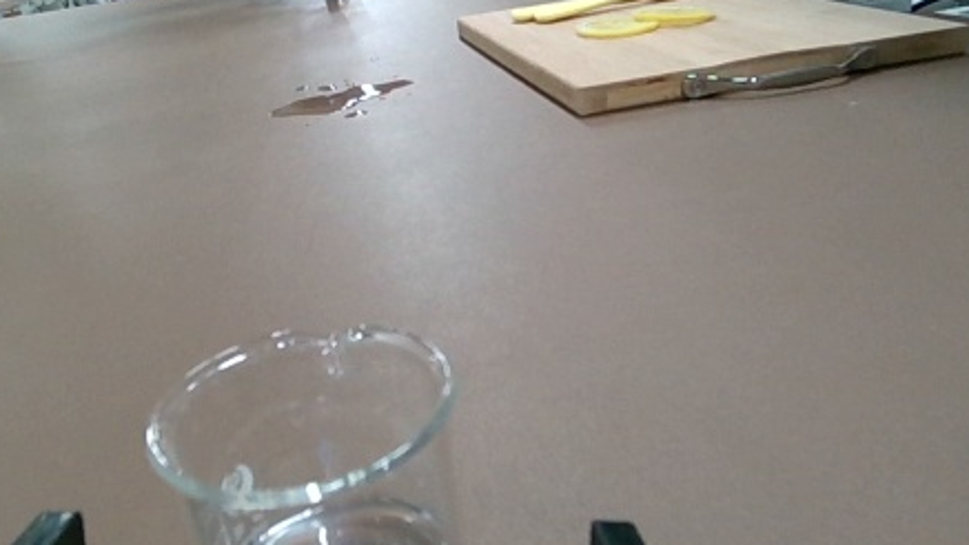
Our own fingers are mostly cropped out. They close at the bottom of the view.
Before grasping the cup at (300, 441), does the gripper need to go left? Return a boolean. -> true
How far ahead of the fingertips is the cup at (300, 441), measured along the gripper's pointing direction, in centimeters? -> Estimated 5.9 centimeters.
